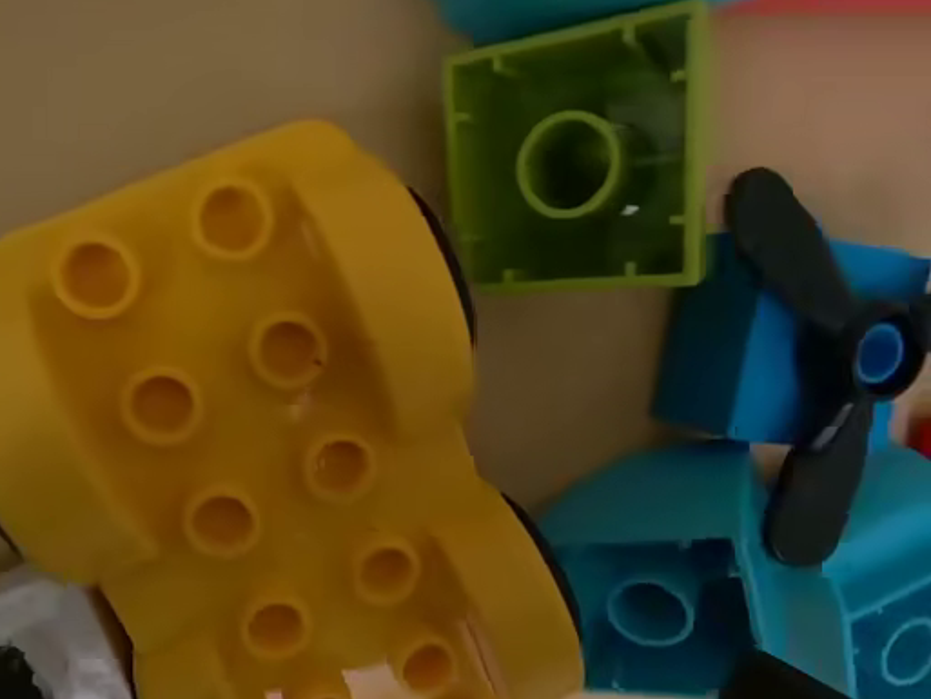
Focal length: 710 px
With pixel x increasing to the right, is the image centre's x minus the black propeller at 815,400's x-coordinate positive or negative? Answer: negative
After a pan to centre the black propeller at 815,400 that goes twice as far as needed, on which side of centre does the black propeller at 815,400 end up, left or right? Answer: left
